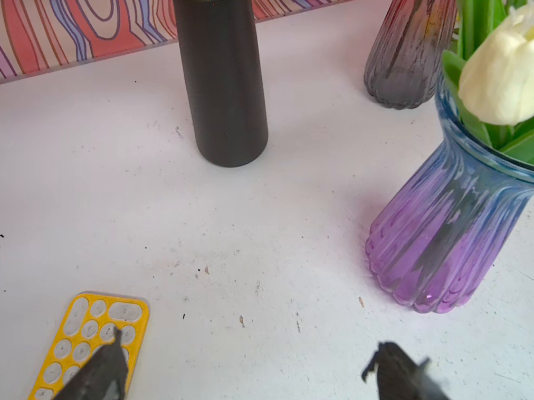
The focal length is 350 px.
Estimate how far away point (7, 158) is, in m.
0.500
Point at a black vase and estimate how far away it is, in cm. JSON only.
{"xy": [217, 33], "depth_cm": 32.6}
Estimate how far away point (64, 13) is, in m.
0.579
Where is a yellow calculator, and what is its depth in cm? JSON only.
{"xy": [97, 314], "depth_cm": 36.1}
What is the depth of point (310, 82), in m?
0.548
